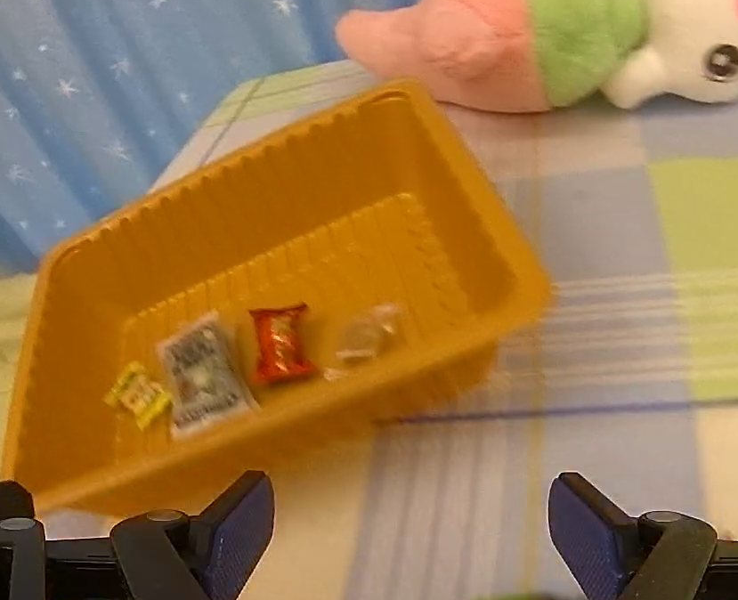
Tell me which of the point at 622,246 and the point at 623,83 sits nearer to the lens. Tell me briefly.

Should be the point at 622,246.

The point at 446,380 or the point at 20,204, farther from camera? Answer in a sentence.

The point at 20,204 lies farther out.

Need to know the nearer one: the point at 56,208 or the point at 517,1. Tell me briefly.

the point at 517,1

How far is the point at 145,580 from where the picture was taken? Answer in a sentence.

The camera is 0.074 metres from the point at 145,580.

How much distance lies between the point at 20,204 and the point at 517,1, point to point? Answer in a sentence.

It's about 0.963 metres.

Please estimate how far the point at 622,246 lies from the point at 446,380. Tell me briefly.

~0.131 metres

